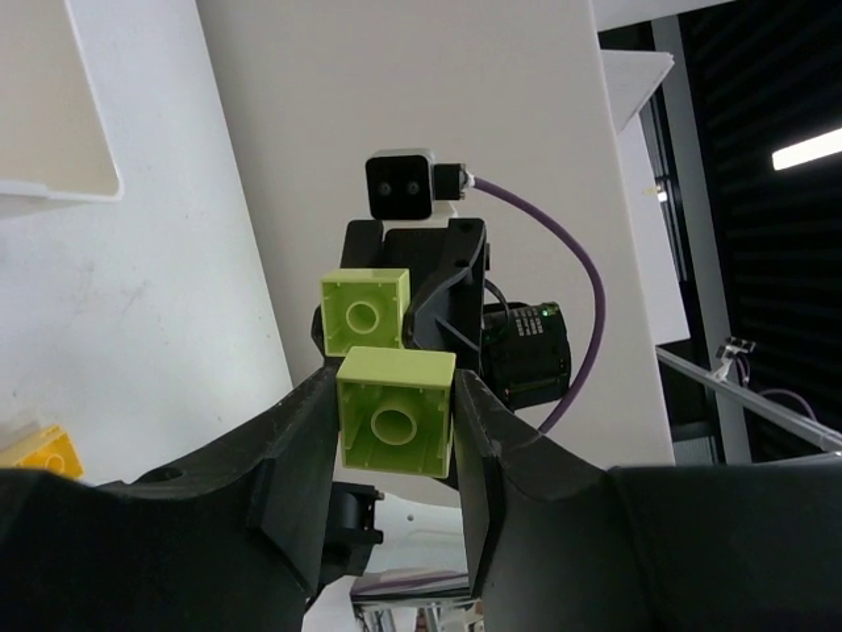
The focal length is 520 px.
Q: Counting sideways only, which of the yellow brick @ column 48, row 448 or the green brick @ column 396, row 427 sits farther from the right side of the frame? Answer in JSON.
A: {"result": "the yellow brick"}
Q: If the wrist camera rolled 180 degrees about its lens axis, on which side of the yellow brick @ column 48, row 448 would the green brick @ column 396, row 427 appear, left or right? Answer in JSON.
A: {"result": "left"}
